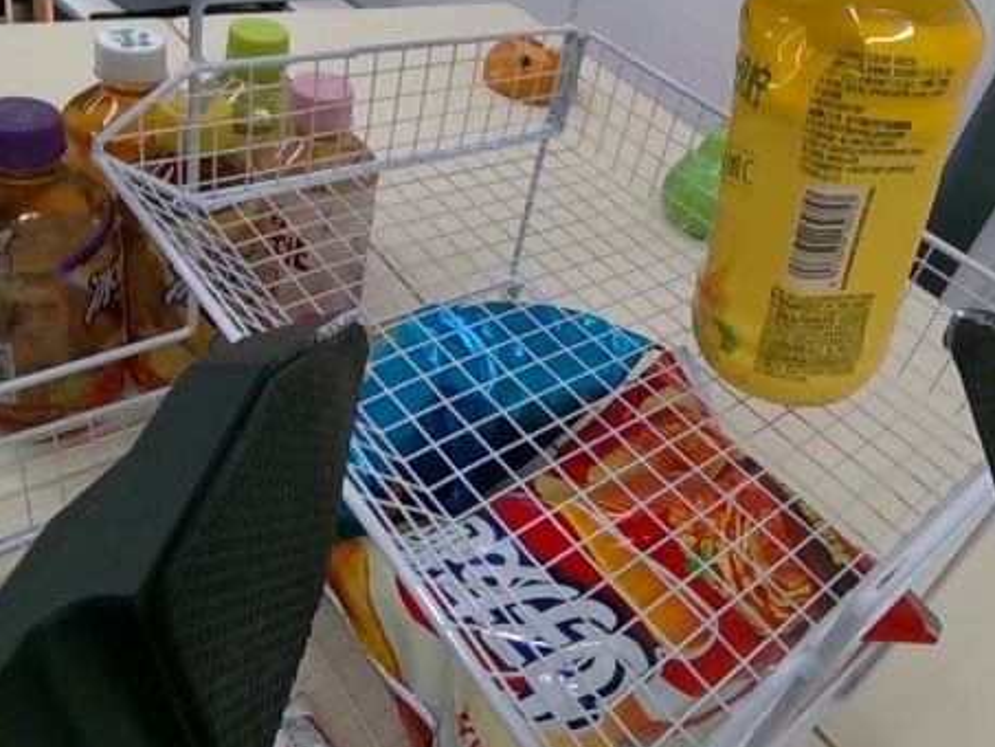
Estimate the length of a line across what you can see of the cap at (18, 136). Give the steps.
Actual size ~ 2.7 cm
Edge pixels: (18, 97), (18, 170)
Size in pixels = 170 - 97 = 73 px
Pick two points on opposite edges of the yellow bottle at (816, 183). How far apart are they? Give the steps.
Actual size ~ 5.3 cm
Edge pixels: (724, 167), (930, 203)
Size in pixels = sqrt((930 - 724)**2 + (203 - 167)**2) = 209 px
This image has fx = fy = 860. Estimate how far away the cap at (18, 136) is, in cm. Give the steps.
Depth = focal length * actual size / size in pixels = 860 * 2.7 / 73 = 31.8 cm
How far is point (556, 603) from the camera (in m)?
0.276
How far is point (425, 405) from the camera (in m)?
0.326
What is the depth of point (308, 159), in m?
0.369
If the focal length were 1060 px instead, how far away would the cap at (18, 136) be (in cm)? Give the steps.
Depth = focal length * actual size / size in pixels = 1060 * 2.7 / 73 = 39.2 cm
